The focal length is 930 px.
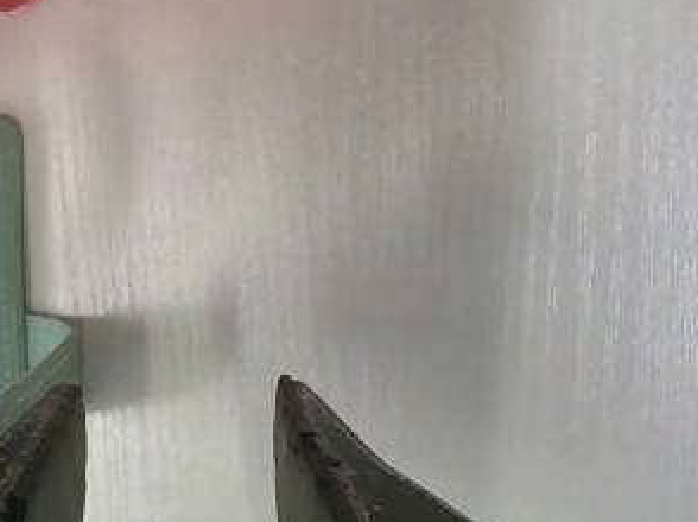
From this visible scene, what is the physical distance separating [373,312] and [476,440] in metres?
0.030

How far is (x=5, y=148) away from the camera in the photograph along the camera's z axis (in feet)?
0.621

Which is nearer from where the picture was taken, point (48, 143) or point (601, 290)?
point (601, 290)

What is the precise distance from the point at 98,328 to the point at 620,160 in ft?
0.348

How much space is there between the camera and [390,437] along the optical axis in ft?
0.588

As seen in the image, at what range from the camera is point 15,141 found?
189 millimetres

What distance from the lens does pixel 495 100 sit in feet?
0.540

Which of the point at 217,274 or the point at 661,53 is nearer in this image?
the point at 661,53

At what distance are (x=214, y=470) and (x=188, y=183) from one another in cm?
5.9

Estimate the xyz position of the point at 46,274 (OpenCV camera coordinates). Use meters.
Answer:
(-0.065, 0.003, 0.193)

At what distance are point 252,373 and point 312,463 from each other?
0.077 metres

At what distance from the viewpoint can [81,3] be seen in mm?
181

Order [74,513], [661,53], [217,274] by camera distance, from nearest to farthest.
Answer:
[74,513] < [661,53] < [217,274]

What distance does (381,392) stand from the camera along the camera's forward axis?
17.8 cm

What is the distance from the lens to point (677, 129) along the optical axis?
159mm

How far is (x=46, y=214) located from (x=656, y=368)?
0.397 ft

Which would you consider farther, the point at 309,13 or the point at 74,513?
the point at 309,13

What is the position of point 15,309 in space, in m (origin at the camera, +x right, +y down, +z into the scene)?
(-0.072, 0.011, 0.193)

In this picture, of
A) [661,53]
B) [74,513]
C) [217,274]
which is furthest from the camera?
[217,274]

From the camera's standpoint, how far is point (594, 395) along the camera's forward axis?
169 millimetres

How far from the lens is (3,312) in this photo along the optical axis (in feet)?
0.635

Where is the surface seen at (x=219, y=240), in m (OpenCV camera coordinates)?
(-0.026, -0.004, 0.182)

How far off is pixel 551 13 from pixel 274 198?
58 mm
